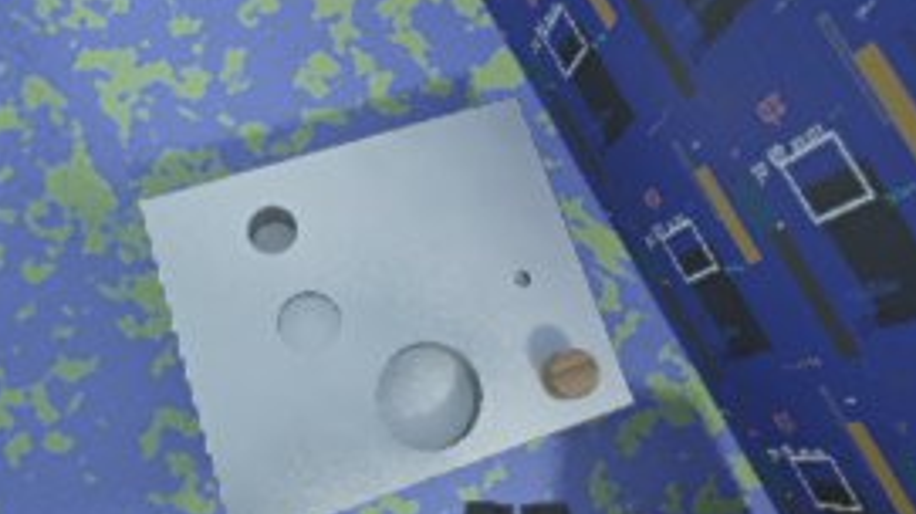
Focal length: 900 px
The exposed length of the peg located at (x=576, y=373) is 1.2cm.
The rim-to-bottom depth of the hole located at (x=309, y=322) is 0.6cm.
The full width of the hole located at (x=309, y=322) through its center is 1.5cm.
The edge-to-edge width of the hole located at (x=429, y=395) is 2.5cm.
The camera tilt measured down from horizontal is 75 degrees.
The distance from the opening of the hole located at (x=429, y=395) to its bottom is 1.4cm.
